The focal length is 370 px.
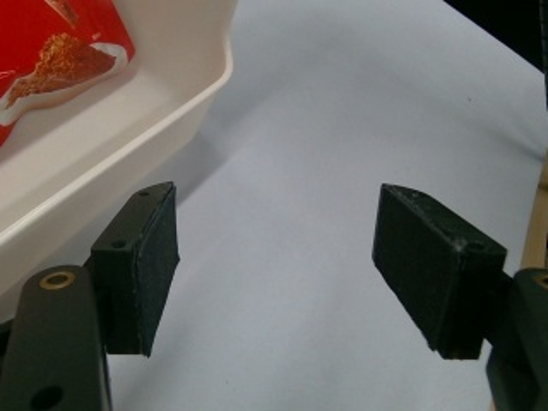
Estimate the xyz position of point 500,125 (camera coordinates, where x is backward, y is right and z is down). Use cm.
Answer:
(-34.2, 19.6, -7.0)

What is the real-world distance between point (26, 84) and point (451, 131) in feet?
0.961

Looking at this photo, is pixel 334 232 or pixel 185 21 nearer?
pixel 185 21

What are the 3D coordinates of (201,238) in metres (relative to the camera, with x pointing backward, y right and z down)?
(-0.175, -0.035, 0.016)

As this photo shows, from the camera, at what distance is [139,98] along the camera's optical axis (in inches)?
7.88

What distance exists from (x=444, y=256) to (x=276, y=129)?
165 mm

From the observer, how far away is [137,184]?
173mm

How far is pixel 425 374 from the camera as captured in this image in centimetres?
18.9

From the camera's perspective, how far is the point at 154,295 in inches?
3.22

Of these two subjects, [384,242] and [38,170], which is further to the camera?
[38,170]

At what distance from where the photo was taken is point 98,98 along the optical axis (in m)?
0.190

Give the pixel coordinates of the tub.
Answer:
[134, 129]

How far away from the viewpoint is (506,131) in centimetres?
34.1

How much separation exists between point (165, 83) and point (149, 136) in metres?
0.083

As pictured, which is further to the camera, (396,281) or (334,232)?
(334,232)

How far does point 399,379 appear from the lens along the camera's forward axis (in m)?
0.182

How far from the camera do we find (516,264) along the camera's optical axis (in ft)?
0.848

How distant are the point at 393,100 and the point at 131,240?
0.884 ft
